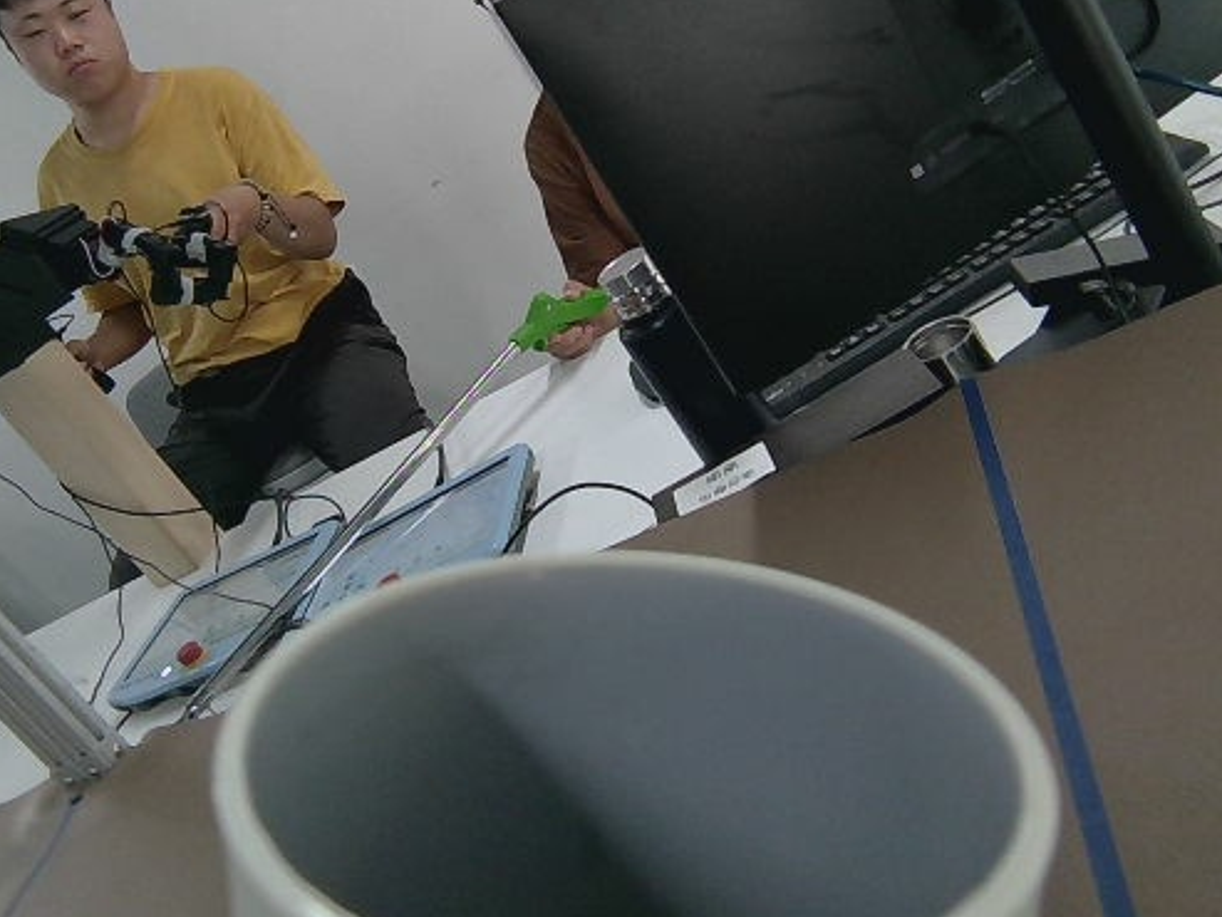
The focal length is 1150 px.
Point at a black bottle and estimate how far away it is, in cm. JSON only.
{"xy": [720, 420], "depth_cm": 91.5}
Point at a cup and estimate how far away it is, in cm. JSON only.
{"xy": [638, 764], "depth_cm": 15.7}
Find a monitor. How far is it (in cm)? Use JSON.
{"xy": [786, 53], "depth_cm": 71.8}
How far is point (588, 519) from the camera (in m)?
1.096
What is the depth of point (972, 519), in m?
0.600
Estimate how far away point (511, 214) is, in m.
2.765
